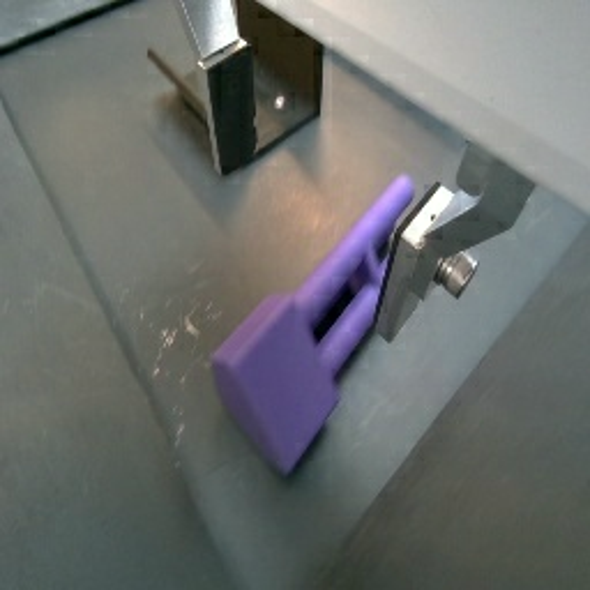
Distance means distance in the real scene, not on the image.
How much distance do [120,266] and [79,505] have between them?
0.471 ft

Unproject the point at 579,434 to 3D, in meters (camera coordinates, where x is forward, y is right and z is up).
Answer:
(0.139, 0.114, -0.041)

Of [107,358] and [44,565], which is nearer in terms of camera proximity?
[44,565]

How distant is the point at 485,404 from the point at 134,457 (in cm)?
17.4

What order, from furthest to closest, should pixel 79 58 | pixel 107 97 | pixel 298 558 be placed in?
pixel 79 58 > pixel 107 97 > pixel 298 558

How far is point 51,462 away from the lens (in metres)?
0.147

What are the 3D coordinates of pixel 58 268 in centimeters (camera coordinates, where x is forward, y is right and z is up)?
(22.8, -14.6, 1.3)

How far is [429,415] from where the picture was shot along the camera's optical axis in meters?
0.203

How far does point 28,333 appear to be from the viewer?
0.183 metres

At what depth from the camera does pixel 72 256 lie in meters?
0.243

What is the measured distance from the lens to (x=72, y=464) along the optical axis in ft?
0.499

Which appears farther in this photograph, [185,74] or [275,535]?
[185,74]

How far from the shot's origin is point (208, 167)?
0.995 feet

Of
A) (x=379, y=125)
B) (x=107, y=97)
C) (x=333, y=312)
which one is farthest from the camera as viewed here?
(x=107, y=97)

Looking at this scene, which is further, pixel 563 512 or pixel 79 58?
pixel 79 58

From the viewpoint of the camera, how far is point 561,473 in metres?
0.132

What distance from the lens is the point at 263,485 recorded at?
0.188 meters

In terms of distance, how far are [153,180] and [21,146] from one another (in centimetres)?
11.9

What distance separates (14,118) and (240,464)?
0.341 metres

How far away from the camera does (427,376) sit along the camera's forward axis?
0.214m

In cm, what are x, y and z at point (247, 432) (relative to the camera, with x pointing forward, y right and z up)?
(19.1, -2.1, -5.5)

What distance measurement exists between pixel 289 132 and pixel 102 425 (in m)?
0.231

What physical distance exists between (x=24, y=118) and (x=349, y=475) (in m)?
0.379
